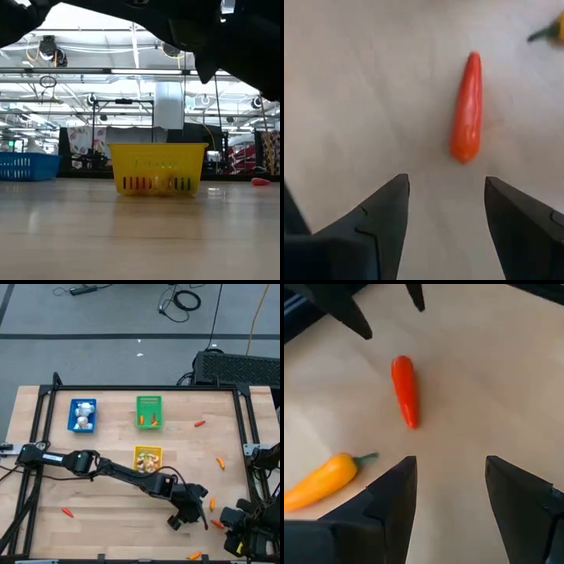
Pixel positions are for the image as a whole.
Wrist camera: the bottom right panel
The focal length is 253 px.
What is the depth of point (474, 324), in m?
0.187
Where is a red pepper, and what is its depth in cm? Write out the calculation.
Location: (404, 389)
Endpoints: (395, 394), (417, 389)
Size in the image = √((417 − 395)² + (394 − 389)²) = 23 px
Actual size ≈ 1.4 cm
Depth = focal length × actual size ÷ size in the image = 253 × 1.4 ÷ 23 = 15.4 cm
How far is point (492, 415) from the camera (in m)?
0.147
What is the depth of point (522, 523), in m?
0.076
